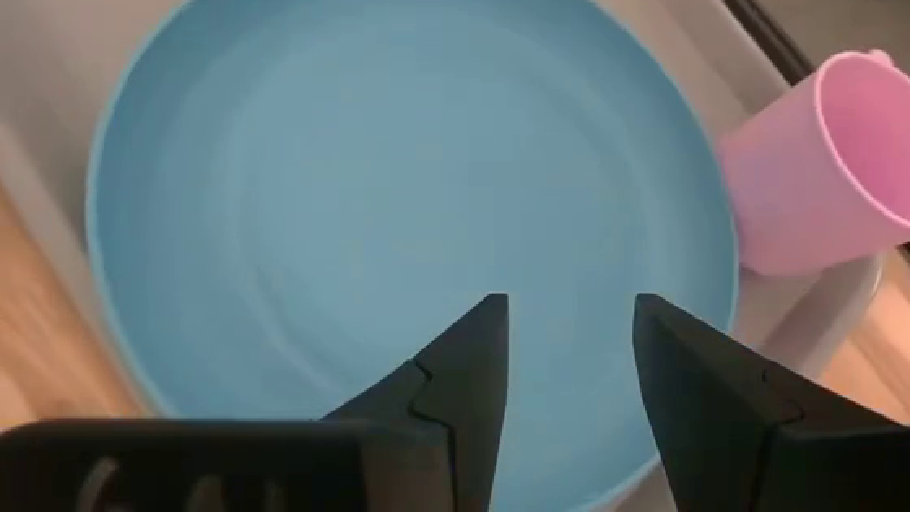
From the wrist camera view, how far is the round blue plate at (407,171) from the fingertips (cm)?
14.6cm
